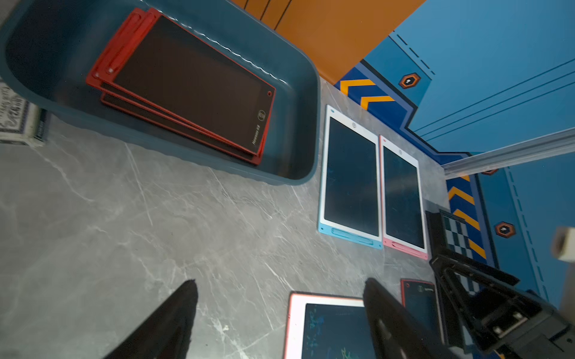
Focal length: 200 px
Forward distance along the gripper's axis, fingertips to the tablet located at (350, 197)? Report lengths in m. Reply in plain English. The tablet located at (350, 197) lies ahead of the gripper tips, along the gripper axis, by 0.311 meters.
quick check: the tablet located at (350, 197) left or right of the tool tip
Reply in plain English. Measured against the claw, the tablet located at (350, 197) lies right.
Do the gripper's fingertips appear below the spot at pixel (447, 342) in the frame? No.
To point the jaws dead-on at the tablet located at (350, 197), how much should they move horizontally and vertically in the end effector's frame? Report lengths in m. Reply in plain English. The alignment correction needed for the tablet located at (350, 197) in the tool frame is 0.152 meters to the right and 0.150 meters down.
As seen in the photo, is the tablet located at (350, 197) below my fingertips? No.
